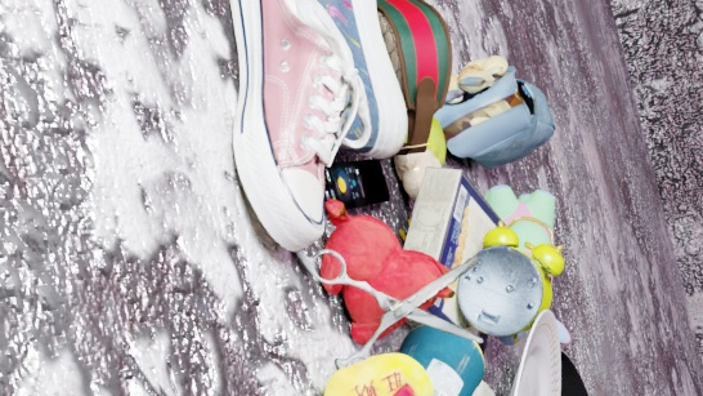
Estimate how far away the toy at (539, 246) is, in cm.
130.3
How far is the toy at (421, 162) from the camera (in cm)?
118.0
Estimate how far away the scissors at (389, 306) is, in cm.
91.9
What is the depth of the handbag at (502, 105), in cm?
136.4
